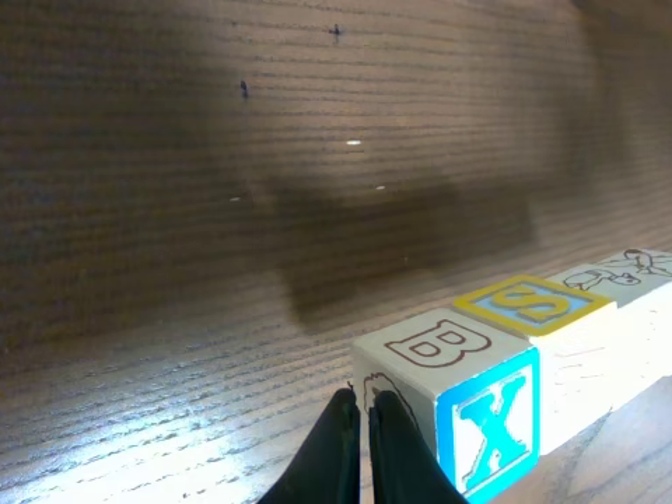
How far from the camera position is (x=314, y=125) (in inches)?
5.64

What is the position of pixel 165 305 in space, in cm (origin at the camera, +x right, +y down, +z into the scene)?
(-4.5, 1.4, 12.3)

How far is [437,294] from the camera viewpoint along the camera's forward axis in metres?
0.17

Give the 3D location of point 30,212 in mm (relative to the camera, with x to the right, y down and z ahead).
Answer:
(-70, -9, 109)

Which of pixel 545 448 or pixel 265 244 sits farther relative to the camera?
pixel 265 244

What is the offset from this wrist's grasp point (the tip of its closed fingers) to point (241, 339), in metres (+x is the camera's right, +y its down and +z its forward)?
(-0.033, -0.009, 0.039)

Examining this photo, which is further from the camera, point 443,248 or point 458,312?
point 443,248

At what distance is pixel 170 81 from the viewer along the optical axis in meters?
0.12

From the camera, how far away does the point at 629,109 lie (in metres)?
0.23

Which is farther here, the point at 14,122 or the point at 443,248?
the point at 443,248

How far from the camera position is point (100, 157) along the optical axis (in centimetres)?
11.5

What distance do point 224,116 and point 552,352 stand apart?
0.10 meters

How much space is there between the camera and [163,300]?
0.12m

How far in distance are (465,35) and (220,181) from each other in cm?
11.4

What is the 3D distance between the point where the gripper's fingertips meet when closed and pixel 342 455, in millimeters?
30

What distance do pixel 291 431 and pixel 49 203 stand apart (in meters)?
0.09

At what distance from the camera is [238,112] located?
0.13 meters

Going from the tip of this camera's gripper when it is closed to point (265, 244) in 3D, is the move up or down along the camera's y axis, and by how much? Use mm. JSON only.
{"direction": "up", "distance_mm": 36}

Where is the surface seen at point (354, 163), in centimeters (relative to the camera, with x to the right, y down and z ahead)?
(0.6, -2.9, 15.1)

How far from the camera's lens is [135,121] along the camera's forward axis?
0.12 metres

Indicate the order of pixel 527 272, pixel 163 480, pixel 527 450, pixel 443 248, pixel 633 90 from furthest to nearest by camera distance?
pixel 633 90, pixel 527 272, pixel 443 248, pixel 163 480, pixel 527 450

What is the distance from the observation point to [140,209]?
120 mm

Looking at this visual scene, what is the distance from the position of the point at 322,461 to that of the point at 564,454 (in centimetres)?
19.8

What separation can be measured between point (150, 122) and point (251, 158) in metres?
0.03

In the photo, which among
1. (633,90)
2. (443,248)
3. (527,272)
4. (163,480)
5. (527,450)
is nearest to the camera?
(527,450)

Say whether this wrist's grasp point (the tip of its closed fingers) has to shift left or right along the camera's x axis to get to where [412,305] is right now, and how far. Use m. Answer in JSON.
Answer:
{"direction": "right", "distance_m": 0.022}

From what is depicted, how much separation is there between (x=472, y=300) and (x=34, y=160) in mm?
110
